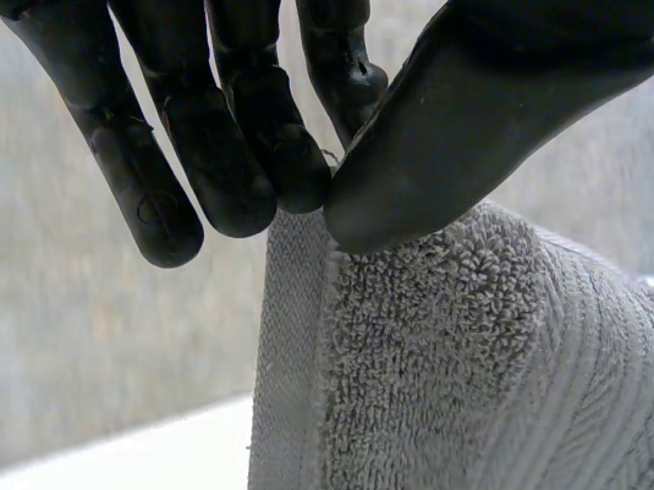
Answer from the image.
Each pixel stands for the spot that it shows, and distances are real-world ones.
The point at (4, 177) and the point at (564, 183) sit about 34.0 inches from each other.
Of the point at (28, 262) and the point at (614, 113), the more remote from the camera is the point at (614, 113).
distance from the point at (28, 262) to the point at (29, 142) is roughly 5.4 inches
